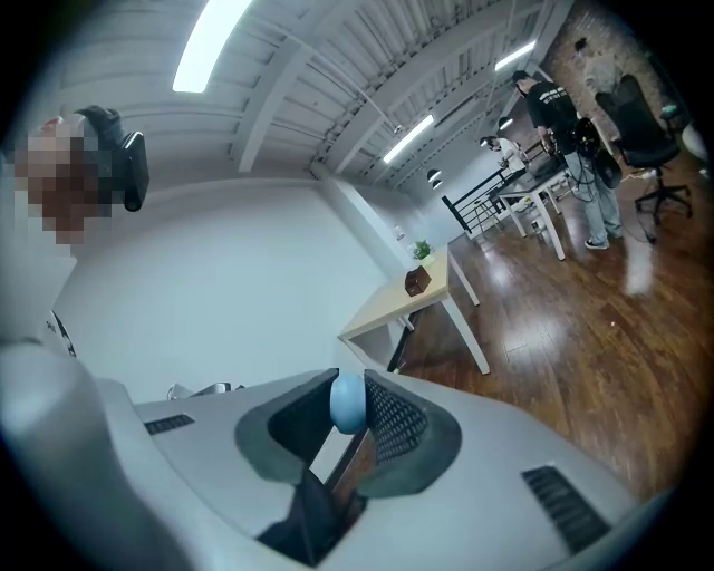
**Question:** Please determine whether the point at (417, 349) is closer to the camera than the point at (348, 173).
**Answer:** yes

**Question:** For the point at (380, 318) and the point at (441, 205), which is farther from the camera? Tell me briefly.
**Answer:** The point at (441, 205).

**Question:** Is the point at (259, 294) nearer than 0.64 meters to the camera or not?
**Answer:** no

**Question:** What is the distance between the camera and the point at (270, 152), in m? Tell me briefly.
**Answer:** The point at (270, 152) sits about 1.62 meters away.

